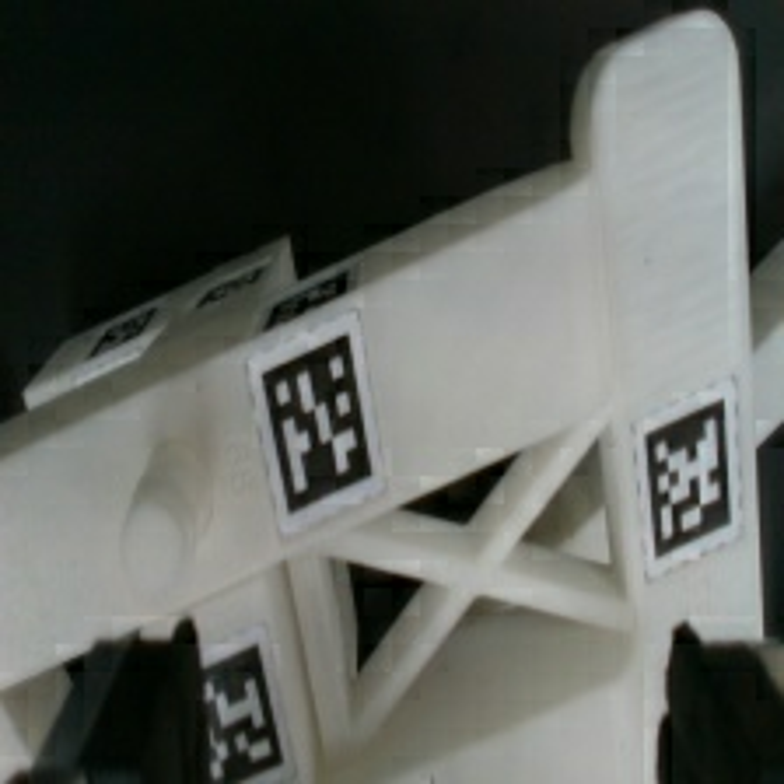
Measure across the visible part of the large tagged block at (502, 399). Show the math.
True span ≈ 16.9 cm
Endpoints: (50, 399), (750, 399)
Apparent span = 750 - 50 = 700 px
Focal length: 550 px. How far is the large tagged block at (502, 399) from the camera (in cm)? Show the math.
Depth = focal length · true span / apparent span = 550 · 16.9 / 700 = 13.3 cm
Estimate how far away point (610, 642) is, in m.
0.142
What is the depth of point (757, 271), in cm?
21.8
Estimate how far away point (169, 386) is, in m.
0.119
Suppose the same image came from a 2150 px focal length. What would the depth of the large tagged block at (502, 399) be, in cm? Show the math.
Depth = focal length · true span / apparent span = 2150 · 16.9 / 700 = 51.9 cm
